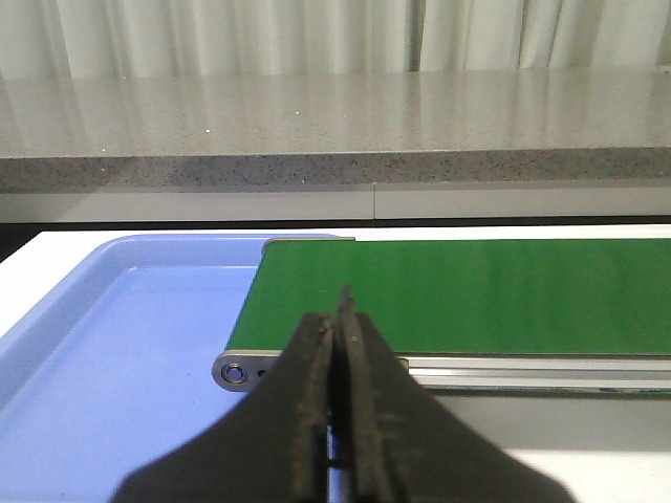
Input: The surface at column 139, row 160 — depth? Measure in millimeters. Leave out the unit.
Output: 599
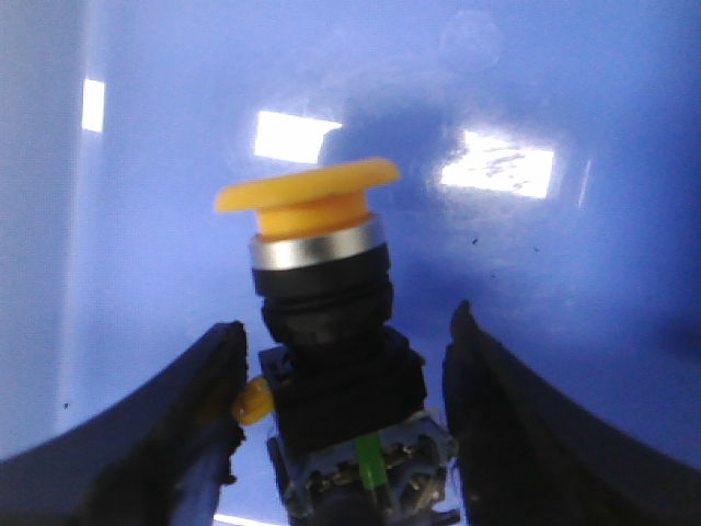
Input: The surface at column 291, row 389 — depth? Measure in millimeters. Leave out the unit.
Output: 107
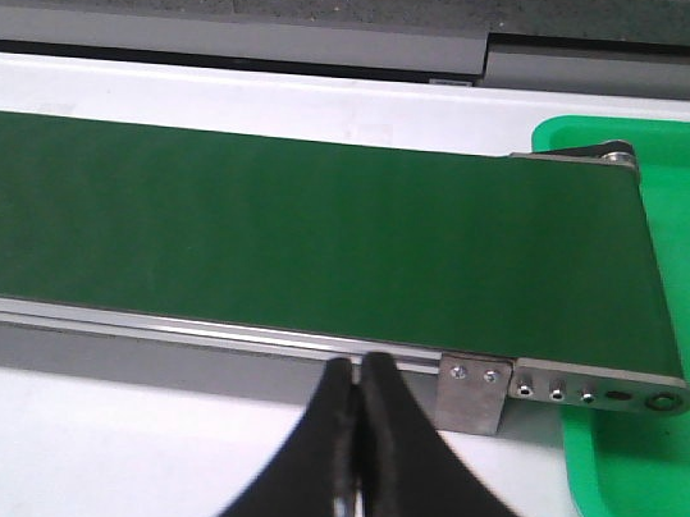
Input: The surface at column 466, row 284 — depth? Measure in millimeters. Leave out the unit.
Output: 322
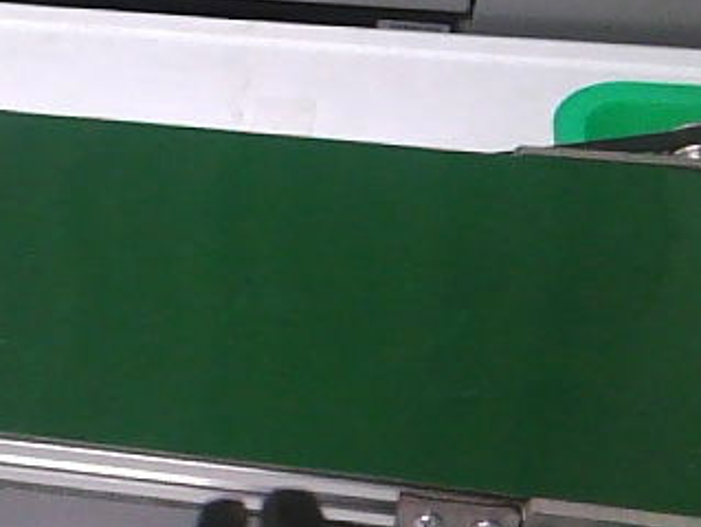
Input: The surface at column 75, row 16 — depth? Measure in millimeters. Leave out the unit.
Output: 573
